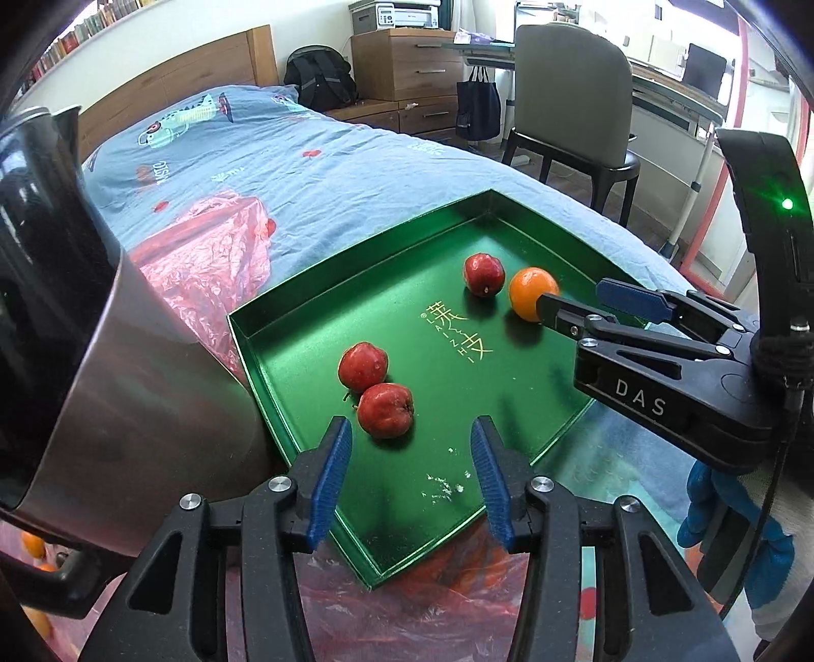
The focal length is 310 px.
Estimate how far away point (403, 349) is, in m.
0.227
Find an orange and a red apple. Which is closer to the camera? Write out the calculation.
Orange: at (529, 283), depth ~ 21.3 cm
Red apple: at (385, 405), depth ~ 17.2 cm
Comparison: 17.2 < 21.3
Closer: red apple
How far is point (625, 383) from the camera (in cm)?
8.4
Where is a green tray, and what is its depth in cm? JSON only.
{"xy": [467, 359], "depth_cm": 21.8}
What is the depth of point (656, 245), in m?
1.081
